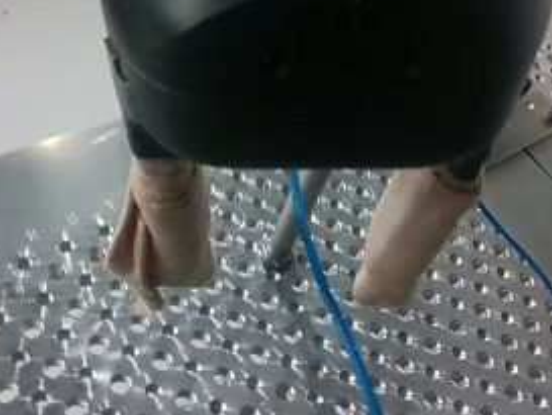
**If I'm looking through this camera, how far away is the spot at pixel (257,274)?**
12.1 in

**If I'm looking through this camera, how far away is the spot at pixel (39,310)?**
10.5 in

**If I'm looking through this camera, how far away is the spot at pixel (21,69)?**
13.6 in

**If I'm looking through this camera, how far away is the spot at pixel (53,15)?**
14.8 in

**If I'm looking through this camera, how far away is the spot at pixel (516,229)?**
14.6 in

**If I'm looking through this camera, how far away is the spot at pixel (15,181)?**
11.9 in

